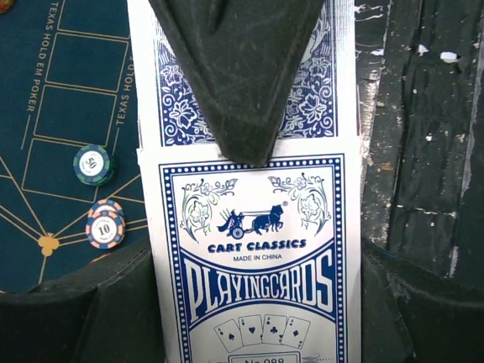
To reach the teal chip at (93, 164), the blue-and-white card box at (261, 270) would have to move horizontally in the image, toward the left.
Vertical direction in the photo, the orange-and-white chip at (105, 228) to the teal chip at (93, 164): up.
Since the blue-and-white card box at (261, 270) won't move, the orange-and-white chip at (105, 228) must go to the right in the image to meet it.
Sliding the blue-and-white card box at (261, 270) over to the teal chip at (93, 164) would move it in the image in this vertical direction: up.
